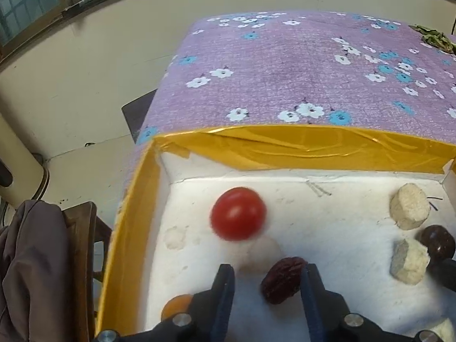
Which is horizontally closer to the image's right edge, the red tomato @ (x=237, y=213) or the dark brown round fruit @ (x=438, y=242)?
The dark brown round fruit
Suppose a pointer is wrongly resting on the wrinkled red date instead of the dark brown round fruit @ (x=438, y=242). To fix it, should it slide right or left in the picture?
Right
